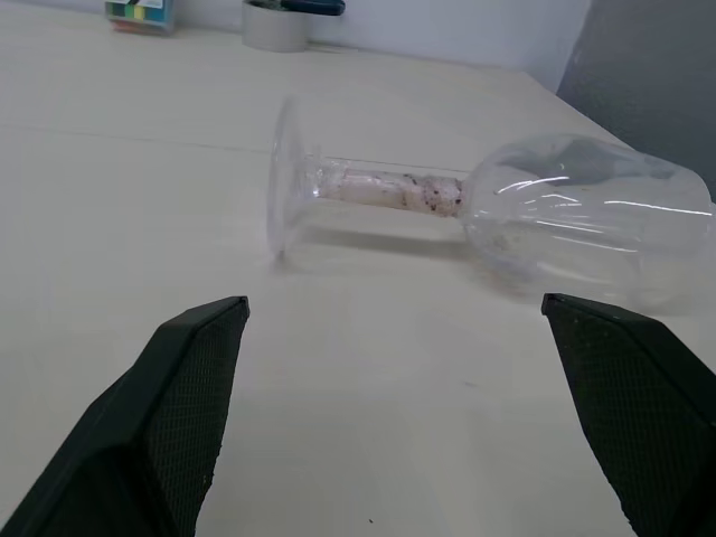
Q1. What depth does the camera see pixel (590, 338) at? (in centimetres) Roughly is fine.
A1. 8

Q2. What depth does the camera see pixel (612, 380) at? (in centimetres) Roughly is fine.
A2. 8

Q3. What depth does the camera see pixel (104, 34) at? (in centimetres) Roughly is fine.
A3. 55

